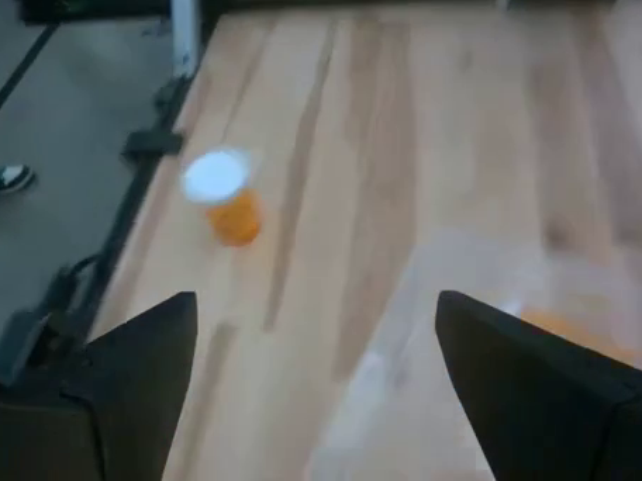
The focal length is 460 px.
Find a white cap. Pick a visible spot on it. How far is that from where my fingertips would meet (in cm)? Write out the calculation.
Where the fingertips would meet: pixel (320, 310), depth ≈ 10.9 cm
White cap: pixel (218, 172), depth ≈ 31.4 cm
Forward = object depth - fingertip depth = 31.4 - 10.9 = 20.5 cm
Right of the fingertips ≈ -5.0 cm
Down from the fingertips ≈ -6.0 cm
Total distance = √(forward² + right² + down²) = √(20.5² + (-5.0)² + (-6.0)²) = 21.9 cm
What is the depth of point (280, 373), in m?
0.300
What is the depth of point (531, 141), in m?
0.362
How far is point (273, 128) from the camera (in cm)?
42.2
